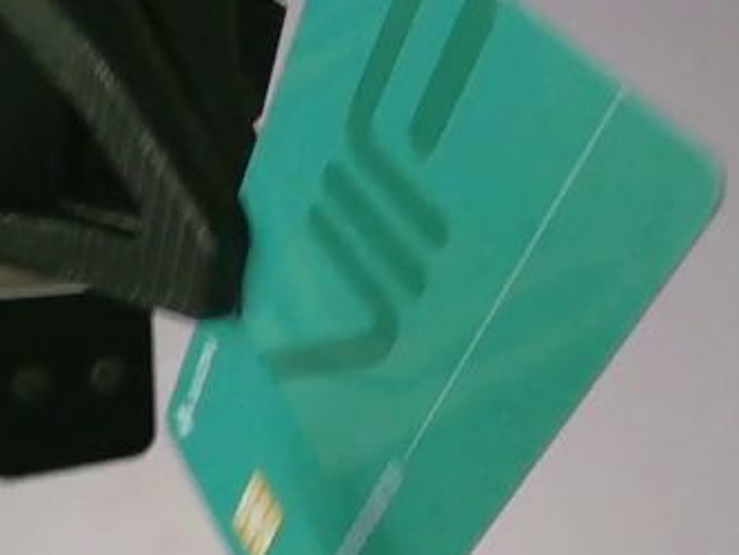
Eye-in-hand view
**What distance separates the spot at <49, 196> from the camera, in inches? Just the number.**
6.5

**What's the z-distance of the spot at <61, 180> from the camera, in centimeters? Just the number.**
16.6

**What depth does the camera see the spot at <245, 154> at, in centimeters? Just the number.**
13.2

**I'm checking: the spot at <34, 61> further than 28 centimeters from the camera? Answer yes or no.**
No.

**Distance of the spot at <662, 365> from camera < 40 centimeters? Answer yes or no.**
No.

